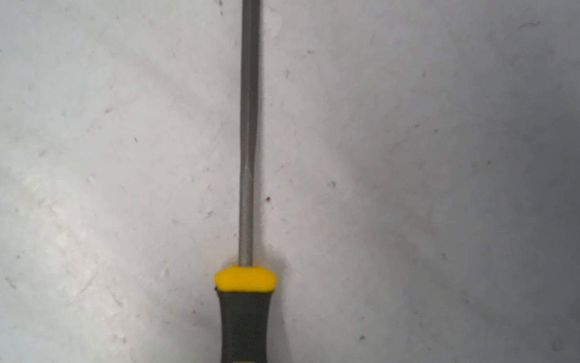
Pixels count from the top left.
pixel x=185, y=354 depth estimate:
0.088 metres.
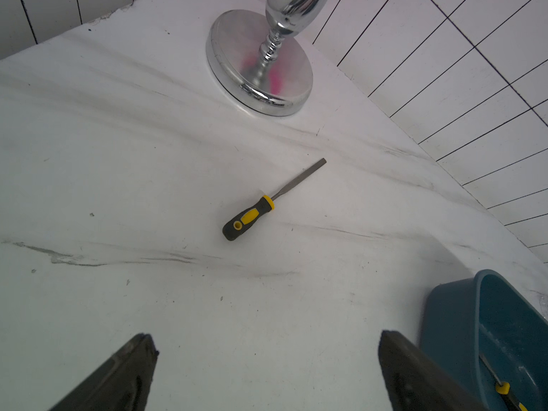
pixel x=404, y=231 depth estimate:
0.362 metres.
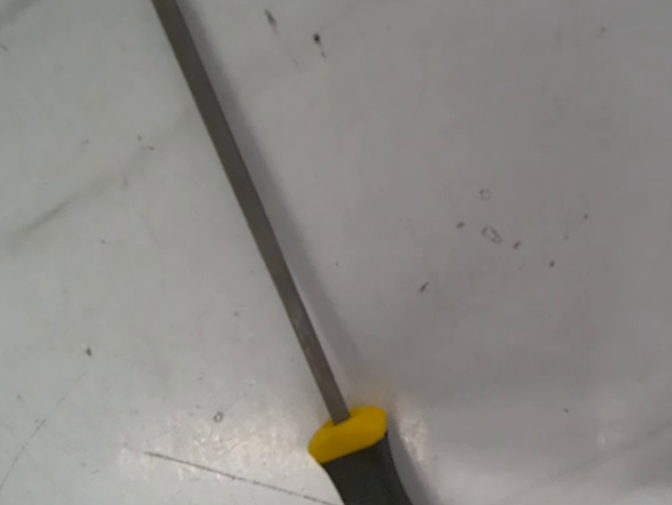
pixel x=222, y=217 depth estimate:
0.120 metres.
